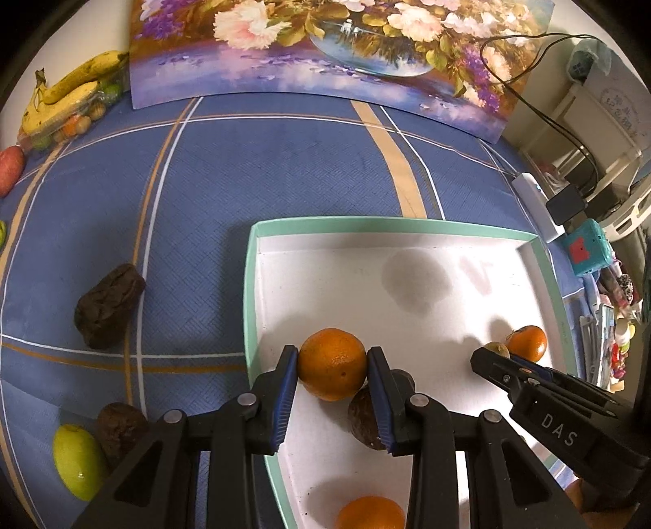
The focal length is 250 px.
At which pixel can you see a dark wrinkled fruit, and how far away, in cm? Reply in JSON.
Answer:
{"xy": [366, 414], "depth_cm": 10.5}

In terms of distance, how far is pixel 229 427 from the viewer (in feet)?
0.20

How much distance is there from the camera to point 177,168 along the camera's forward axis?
158 millimetres

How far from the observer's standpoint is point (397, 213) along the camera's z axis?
18.7 centimetres

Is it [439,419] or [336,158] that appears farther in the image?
[336,158]

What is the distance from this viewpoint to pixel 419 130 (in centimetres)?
26.2

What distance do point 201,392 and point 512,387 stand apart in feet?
0.55

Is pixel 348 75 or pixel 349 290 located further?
pixel 348 75

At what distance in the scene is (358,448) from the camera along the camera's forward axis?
4.72 inches

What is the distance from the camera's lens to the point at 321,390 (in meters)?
0.10

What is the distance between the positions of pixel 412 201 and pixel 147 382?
234 millimetres

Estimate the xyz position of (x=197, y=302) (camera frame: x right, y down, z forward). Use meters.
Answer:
(-0.077, 0.010, 0.131)

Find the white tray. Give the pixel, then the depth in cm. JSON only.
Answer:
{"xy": [366, 225], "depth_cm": 15.1}

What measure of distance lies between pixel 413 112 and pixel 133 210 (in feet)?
1.18

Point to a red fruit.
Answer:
(10, 169)

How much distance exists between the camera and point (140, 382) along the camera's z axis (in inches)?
4.15

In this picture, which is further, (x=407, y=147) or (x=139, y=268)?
(x=407, y=147)

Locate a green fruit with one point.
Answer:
(77, 460)

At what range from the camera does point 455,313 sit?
169 millimetres

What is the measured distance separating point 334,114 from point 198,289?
9.12 inches

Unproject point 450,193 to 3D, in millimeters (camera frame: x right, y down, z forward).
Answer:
(122, -94, 218)
